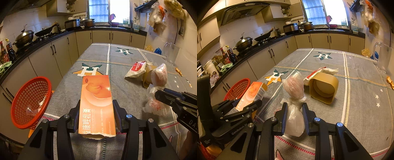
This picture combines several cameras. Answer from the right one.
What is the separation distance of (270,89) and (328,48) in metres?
1.406

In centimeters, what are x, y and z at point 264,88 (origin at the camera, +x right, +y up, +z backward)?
(-7.8, -0.8, -19.0)

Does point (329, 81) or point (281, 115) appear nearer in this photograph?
point (281, 115)

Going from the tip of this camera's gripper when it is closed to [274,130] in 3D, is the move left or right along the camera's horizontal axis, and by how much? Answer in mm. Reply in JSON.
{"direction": "left", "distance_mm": 21}

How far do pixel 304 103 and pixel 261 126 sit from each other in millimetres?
69

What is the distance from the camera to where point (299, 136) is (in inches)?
5.03

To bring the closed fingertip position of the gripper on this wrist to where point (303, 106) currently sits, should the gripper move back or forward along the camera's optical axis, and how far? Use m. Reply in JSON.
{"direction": "back", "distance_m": 0.021}

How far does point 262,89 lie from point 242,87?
0.321 metres

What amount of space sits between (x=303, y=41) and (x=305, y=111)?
1603 mm

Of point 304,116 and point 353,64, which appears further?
point 353,64

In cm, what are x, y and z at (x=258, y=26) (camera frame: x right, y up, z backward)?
(-76.1, 124.9, -110.2)

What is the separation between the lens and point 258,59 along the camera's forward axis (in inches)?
34.31

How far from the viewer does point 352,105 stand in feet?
0.470

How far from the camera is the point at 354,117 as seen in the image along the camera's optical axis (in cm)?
12.0

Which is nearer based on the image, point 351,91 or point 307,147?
point 307,147

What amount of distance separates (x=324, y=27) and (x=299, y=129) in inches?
79.54

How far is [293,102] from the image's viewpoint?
4.35 inches

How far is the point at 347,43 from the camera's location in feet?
3.038

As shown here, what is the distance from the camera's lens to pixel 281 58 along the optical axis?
1239 millimetres

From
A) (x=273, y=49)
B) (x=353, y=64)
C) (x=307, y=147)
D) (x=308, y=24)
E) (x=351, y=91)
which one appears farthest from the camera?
(x=308, y=24)

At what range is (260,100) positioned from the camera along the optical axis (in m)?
0.163

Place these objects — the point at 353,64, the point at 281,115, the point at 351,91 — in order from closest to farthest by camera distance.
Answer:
the point at 281,115
the point at 351,91
the point at 353,64

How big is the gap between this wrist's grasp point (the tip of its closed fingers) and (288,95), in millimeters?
91

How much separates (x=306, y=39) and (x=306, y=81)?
145.2cm

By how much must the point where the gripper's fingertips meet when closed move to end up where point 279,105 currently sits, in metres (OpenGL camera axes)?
(-0.040, -0.019, -0.068)

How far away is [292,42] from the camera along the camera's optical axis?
4.503 ft

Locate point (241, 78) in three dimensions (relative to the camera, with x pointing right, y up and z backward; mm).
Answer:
(-617, 72, -729)
